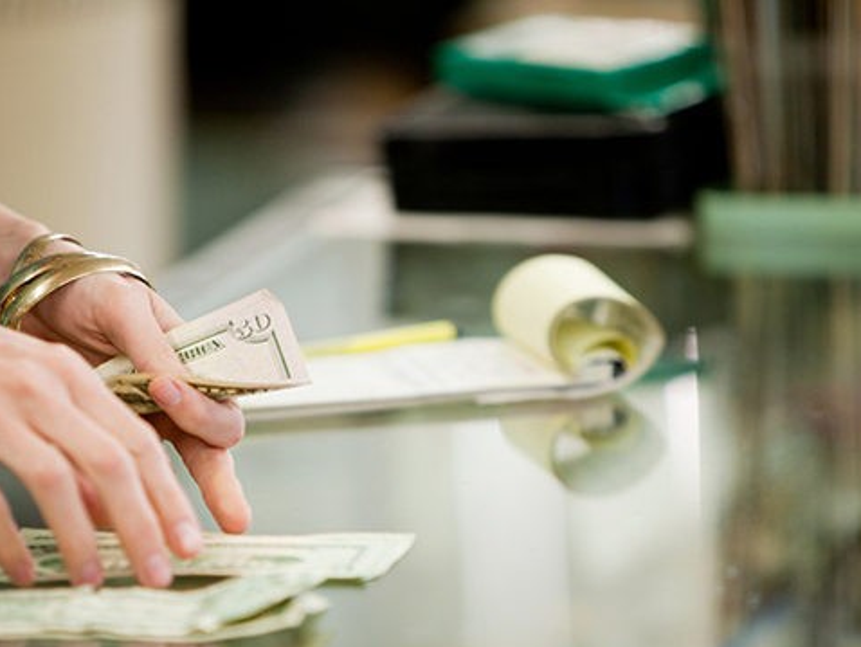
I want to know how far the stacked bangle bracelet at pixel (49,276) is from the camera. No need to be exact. It's about 1.2 m away.
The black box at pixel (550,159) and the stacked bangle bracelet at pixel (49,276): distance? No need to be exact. 0.6 m or so.
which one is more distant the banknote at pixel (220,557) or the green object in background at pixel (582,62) The green object in background is deeper.
